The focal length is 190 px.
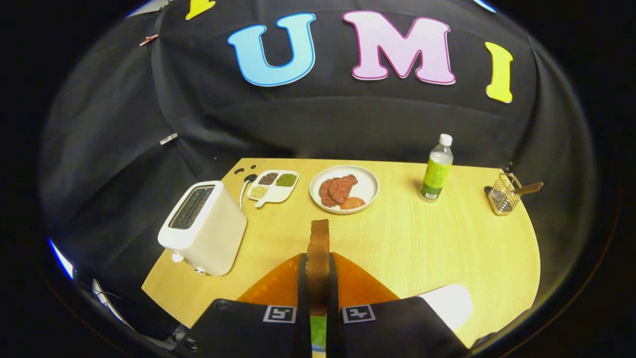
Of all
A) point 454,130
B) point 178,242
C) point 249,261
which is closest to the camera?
point 178,242

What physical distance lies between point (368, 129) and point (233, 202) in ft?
1.696

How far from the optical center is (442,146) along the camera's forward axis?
0.383m

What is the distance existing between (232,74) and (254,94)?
0.141m

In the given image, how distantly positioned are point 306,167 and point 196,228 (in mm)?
475

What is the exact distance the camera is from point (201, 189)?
42.0cm

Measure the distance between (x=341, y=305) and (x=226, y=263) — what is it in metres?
0.403

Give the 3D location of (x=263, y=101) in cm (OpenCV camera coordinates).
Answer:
(-20.9, -33.9, 65.4)

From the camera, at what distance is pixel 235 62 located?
53.8 cm

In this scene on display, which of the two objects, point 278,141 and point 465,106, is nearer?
point 465,106

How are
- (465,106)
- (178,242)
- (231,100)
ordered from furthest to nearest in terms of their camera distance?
(231,100)
(465,106)
(178,242)

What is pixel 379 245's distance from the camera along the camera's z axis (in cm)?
40.5

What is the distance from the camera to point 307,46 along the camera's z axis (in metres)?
0.466

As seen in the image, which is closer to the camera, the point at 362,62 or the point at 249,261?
the point at 249,261

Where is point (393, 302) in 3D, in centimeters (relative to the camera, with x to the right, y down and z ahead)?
(3.6, 6.7, 6.8)

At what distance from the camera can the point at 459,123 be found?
0.527 m

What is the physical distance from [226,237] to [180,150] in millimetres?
804

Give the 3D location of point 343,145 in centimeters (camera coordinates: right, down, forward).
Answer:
(9.8, -14.9, 71.7)

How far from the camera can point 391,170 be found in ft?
2.056

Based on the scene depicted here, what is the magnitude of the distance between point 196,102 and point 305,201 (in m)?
0.746

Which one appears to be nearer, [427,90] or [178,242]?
[178,242]

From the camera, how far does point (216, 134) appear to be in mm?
834

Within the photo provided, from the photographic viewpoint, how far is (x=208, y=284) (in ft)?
1.147
